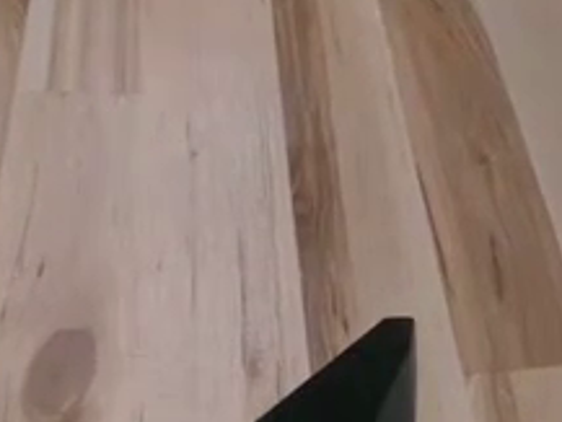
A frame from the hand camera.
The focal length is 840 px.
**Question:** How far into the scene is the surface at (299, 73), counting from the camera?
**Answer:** Estimated at 32.3 centimeters.

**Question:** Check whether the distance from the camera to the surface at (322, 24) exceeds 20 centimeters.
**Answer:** yes

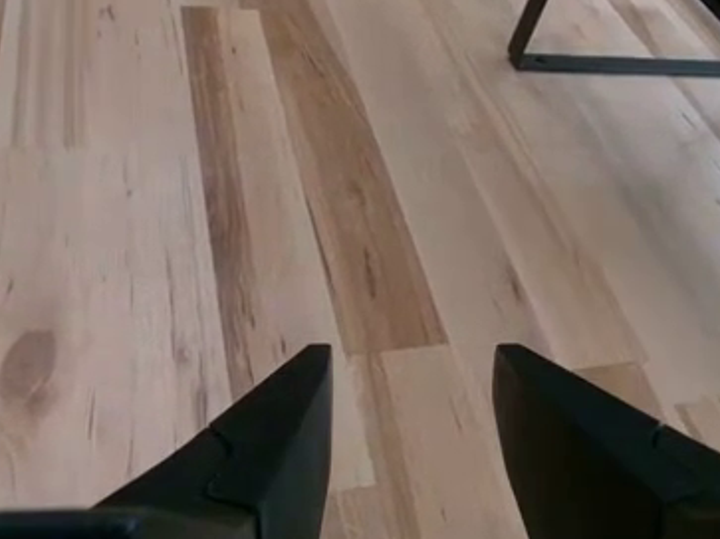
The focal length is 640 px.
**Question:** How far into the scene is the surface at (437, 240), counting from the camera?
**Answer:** Estimated at 29.6 centimeters.

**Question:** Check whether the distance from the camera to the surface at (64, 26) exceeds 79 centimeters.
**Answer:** no

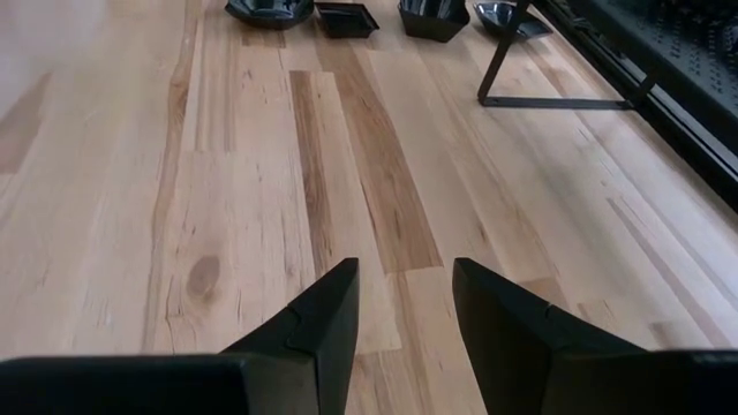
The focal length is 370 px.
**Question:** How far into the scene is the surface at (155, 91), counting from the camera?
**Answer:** Estimated at 31.5 centimeters.

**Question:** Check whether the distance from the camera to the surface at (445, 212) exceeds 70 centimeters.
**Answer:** no

